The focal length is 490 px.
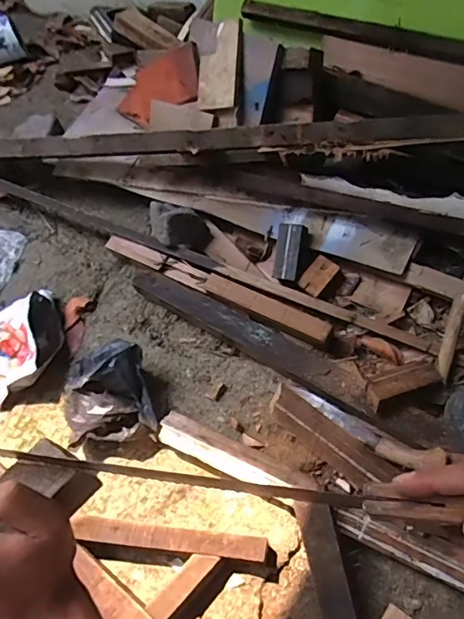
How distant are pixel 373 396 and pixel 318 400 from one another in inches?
4.54

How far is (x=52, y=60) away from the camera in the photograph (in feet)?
5.236

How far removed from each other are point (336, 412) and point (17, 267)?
831 mm

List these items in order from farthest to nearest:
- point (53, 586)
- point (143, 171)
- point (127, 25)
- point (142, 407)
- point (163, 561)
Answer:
1. point (127, 25)
2. point (143, 171)
3. point (142, 407)
4. point (163, 561)
5. point (53, 586)

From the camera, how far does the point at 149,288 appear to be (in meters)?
1.088

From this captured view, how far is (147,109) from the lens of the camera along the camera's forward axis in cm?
125.6

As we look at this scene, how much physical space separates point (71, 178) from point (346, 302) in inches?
28.28

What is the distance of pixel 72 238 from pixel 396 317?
792mm

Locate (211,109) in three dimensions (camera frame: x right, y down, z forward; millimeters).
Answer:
(-33, -420, 1114)

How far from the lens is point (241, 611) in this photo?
2.546 ft

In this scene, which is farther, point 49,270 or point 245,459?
point 49,270

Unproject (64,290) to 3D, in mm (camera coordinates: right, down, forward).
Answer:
(-369, -34, 1201)

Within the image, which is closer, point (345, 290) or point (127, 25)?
point (345, 290)

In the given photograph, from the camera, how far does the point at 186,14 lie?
4.569 ft

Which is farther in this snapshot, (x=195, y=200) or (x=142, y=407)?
(x=195, y=200)

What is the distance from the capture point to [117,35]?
1.415 meters

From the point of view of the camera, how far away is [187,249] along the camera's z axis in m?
1.102

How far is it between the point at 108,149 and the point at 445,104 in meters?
0.729

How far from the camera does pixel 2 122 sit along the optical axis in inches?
58.80

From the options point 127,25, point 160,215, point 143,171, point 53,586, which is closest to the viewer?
point 53,586

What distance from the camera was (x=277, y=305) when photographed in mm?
1002

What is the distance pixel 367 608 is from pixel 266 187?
2.738 feet

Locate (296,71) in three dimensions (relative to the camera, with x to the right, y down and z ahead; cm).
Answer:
(14.0, -47.1, 102.3)
